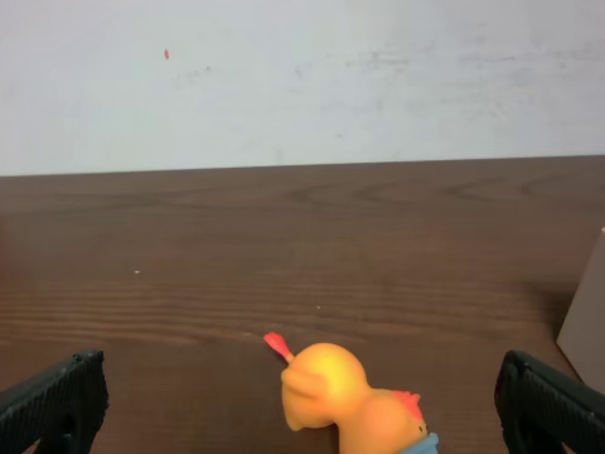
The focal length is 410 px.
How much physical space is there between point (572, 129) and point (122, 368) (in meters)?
0.625

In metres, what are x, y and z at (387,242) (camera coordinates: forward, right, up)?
(0.430, 0.089, -0.016)

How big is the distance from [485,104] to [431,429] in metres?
0.451

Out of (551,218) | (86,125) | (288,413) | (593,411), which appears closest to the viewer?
(593,411)

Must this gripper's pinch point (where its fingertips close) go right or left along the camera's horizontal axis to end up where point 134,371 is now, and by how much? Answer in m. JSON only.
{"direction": "left", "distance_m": 0.123}

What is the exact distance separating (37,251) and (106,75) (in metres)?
0.256

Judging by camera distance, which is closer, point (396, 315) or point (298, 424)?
point (298, 424)

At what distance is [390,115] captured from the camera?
1.855 ft

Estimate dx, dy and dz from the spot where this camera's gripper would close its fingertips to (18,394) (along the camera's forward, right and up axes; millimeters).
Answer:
(-25, -47, 5)

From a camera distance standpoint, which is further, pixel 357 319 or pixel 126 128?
pixel 126 128

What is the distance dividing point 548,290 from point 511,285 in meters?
0.030

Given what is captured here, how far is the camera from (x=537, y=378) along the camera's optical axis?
83 millimetres

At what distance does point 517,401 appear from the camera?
0.089 meters

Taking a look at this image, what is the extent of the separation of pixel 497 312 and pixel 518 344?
3.5cm

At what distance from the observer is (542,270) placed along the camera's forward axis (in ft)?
1.254

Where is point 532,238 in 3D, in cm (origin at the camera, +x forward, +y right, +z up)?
(42.6, 23.8, -1.2)

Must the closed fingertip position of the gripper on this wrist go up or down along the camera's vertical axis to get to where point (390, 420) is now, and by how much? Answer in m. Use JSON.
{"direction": "down", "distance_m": 0.066}

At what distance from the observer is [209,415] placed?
0.882 ft

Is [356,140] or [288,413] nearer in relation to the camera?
[288,413]

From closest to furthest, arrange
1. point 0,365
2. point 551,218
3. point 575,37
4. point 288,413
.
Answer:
point 288,413 → point 0,365 → point 551,218 → point 575,37

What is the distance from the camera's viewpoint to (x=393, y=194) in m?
0.518

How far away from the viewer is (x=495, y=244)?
0.420 metres

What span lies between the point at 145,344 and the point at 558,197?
0.483 m

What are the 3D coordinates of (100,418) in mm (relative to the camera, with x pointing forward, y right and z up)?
(94, -47, -45)

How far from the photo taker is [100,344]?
0.325 metres

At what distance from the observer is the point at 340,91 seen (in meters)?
0.549

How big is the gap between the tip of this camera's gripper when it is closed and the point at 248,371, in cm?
21.9
